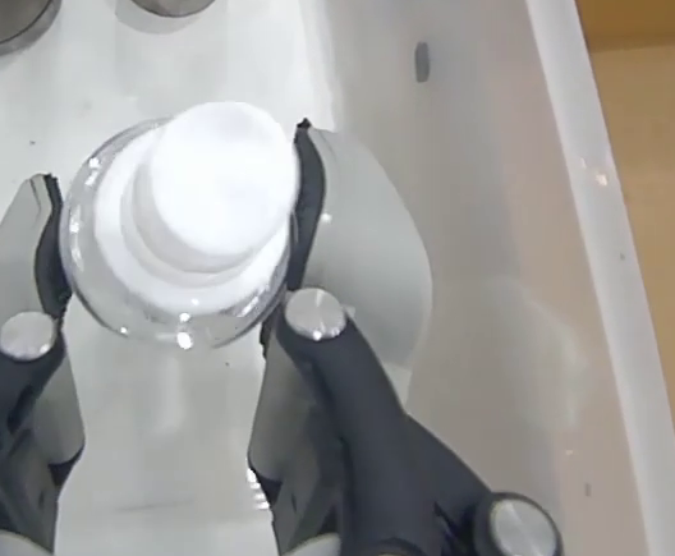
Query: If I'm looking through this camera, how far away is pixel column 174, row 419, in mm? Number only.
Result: 196
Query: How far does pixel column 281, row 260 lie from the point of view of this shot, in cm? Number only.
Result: 10.4
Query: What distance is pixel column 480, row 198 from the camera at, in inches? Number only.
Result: 5.6
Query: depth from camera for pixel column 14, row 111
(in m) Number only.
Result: 0.181
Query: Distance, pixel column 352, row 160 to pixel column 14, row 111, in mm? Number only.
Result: 132
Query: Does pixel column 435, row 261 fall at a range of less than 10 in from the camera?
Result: yes
